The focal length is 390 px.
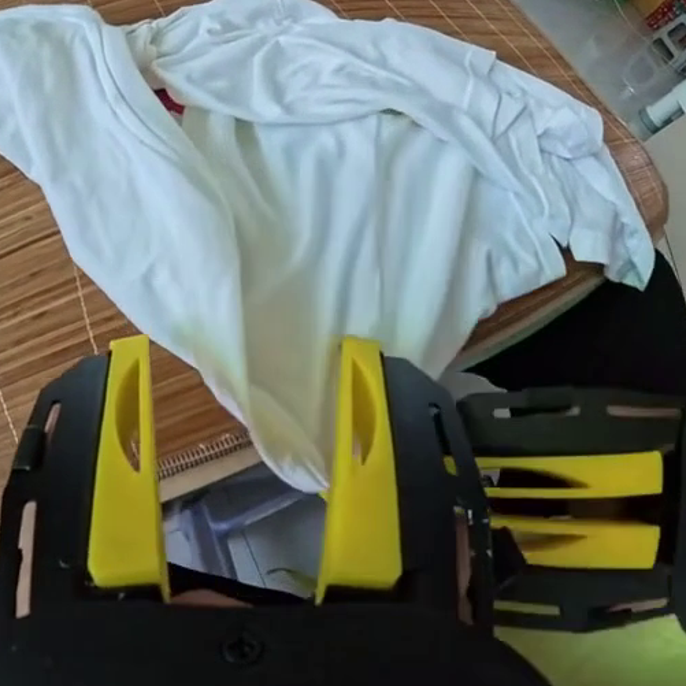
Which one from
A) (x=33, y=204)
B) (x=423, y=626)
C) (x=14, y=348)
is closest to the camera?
(x=423, y=626)

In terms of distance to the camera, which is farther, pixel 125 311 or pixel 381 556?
pixel 125 311

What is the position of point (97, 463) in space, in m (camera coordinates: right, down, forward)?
(-0.050, 0.026, 0.068)

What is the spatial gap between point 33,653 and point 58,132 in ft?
0.831

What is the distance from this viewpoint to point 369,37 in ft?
0.818

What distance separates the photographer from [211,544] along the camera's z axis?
531 millimetres

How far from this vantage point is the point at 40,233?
185 millimetres

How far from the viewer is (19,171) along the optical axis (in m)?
0.191

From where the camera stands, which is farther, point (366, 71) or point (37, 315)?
point (366, 71)

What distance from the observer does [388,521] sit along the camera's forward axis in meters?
0.073

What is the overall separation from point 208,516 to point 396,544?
24.90 inches

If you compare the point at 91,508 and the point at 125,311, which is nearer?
the point at 91,508

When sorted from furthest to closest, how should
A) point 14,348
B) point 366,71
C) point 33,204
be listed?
point 366,71
point 33,204
point 14,348

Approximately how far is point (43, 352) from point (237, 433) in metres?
0.116

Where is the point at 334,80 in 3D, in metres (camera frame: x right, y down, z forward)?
(0.004, -0.182, 0.237)

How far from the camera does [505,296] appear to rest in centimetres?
25.5

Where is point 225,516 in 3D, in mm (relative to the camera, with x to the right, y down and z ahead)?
(-192, 303, 608)

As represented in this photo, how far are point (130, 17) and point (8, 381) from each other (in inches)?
13.17

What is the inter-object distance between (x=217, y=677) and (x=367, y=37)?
0.352 metres

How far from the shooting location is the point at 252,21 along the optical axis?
0.228 meters

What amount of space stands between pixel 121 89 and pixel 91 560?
244 mm

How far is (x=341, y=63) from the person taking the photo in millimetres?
240

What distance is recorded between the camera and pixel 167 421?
7.12 inches
